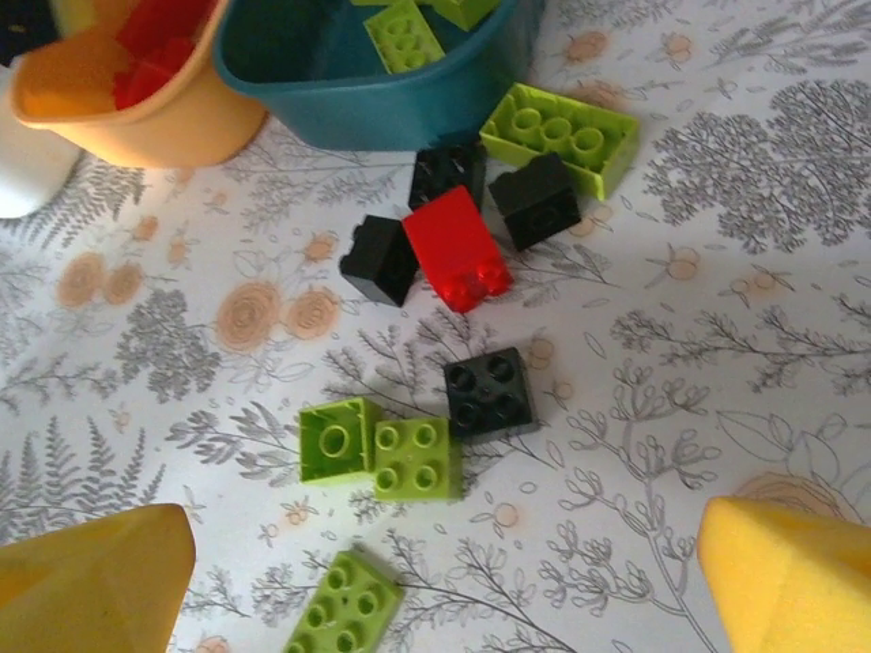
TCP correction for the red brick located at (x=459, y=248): 0.008 m right and 0.007 m up.
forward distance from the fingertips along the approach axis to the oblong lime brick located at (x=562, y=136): 0.190 m.
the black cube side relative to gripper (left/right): Left.
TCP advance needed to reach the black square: 0.108 m.
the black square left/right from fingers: 0.020 m right.
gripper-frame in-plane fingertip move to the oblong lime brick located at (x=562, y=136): 0.058 m right and 0.047 m up.
